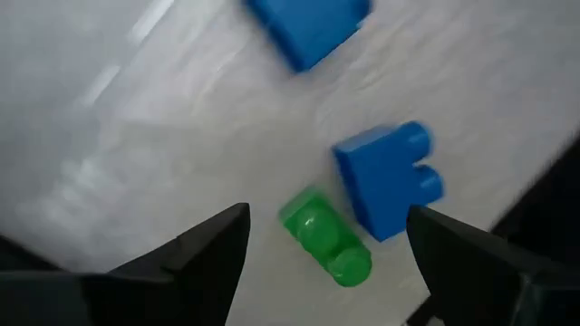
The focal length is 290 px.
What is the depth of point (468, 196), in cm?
23.6
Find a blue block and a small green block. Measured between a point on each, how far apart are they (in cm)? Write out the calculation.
Blue block: at (388, 181), depth ≈ 18.1 cm
Small green block: at (323, 237), depth ≈ 18.0 cm
Gap across the image ≈ 5.3 cm
Depth gap = 18.1 - 18.0 = 0.1 cm
Straight-line distance = √(gap across the image² + depth gap²) = √(5.3² + 0.1²) = 5.3 cm
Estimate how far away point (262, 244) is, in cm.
21.1
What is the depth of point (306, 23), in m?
0.151
